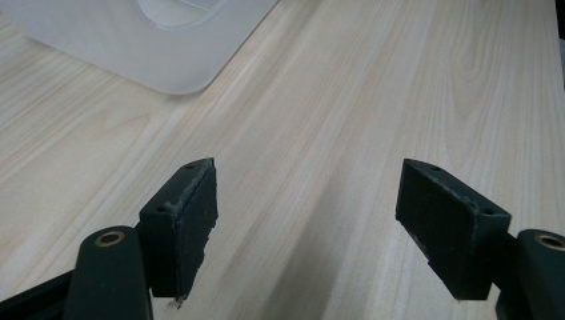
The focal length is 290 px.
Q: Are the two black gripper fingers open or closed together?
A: Open
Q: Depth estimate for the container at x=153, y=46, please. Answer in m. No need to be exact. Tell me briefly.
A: Maybe 0.13m.
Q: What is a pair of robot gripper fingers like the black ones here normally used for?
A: They are used for grasping and holding objects.
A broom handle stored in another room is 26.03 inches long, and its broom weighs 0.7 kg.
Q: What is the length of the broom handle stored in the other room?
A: The broom handle is 26.03 inches long.
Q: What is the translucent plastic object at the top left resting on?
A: A pale wood-grain surface
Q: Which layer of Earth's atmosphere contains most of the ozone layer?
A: The stratosphere contains most of the ozone layer.
